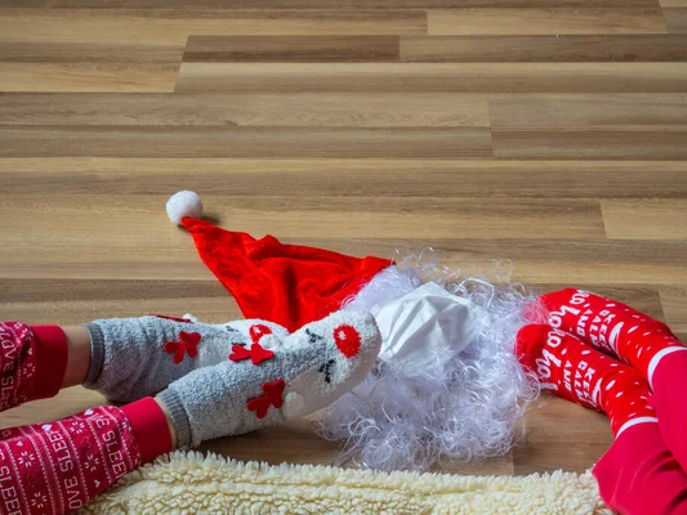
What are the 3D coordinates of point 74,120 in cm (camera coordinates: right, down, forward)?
(-50, -25, 174)

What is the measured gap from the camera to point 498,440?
3.92 ft

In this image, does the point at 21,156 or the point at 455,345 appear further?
the point at 21,156

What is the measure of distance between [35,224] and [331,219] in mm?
482

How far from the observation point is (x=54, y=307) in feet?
4.59

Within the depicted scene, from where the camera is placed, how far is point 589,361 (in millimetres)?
1229

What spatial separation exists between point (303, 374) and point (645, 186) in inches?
28.4

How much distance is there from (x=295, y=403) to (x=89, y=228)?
544 mm

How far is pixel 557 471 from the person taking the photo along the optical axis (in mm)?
1141

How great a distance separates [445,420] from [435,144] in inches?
24.0

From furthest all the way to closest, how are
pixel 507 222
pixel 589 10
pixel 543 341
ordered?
pixel 589 10, pixel 507 222, pixel 543 341

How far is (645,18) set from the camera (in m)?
1.94

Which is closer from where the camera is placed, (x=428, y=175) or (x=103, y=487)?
(x=103, y=487)

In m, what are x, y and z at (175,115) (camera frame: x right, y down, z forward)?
(-0.31, -0.26, 1.74)

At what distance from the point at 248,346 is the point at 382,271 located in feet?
0.90

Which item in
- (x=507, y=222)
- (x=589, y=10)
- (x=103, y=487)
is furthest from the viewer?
(x=589, y=10)

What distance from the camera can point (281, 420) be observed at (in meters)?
1.19

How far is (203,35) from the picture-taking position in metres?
1.94

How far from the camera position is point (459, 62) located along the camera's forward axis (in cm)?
185

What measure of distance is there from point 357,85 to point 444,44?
219 mm

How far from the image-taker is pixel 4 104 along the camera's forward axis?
5.86 ft

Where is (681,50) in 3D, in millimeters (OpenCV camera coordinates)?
(657, -403, 1853)

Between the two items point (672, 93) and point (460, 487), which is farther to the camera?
point (672, 93)
